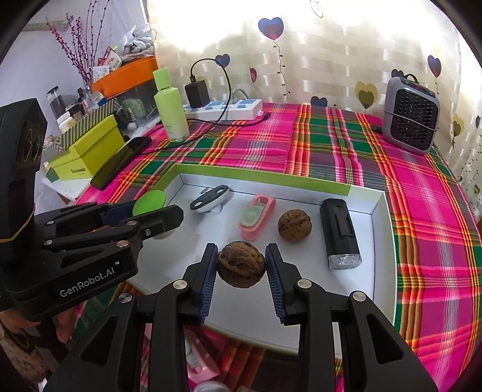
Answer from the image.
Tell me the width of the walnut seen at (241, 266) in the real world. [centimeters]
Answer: Probably around 2.9cm.
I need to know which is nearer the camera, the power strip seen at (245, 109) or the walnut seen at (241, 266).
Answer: Going with the walnut.
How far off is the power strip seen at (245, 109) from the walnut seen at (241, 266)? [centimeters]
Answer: It comes to 33.2cm.
